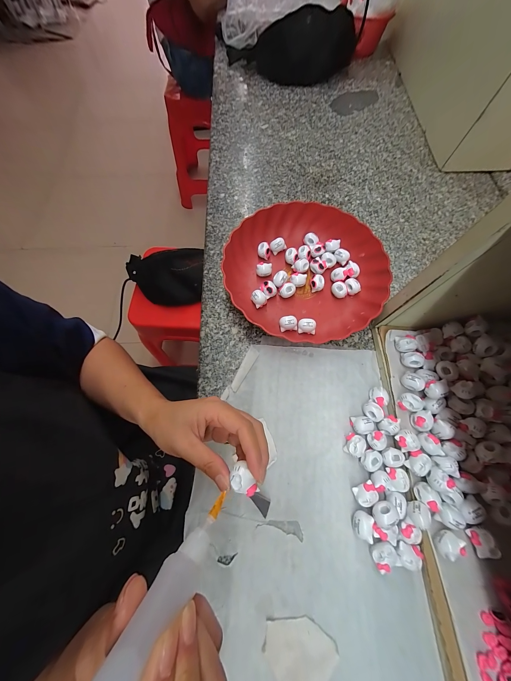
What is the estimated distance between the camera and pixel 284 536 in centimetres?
25.3

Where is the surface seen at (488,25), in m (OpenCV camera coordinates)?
(0.565, -0.762, 0.539)

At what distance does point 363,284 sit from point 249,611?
0.435 metres

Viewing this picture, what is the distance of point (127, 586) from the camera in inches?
4.29

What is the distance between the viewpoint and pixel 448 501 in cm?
24.5

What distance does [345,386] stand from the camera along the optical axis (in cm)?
31.2

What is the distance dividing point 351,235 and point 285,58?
0.624 meters

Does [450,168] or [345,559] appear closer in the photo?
[345,559]

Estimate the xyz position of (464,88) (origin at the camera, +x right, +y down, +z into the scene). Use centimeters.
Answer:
(58.4, -70.4, 62.3)

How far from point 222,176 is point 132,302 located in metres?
0.419

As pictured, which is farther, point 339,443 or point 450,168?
point 450,168

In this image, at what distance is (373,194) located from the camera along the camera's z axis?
0.455m

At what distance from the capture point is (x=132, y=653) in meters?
0.095

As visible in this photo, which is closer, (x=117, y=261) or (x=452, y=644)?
(x=452, y=644)

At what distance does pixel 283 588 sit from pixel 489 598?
8.25 inches

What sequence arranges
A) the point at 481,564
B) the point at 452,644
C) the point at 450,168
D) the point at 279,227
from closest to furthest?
the point at 452,644
the point at 481,564
the point at 279,227
the point at 450,168

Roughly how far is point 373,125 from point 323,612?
0.890 meters

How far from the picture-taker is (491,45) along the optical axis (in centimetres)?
55.4

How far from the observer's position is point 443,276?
215 millimetres

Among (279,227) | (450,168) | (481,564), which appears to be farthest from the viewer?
(450,168)

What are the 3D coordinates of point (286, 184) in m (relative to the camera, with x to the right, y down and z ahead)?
(0.064, -0.323, 0.462)

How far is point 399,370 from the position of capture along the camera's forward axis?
12.11 inches

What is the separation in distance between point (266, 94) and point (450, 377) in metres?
0.800
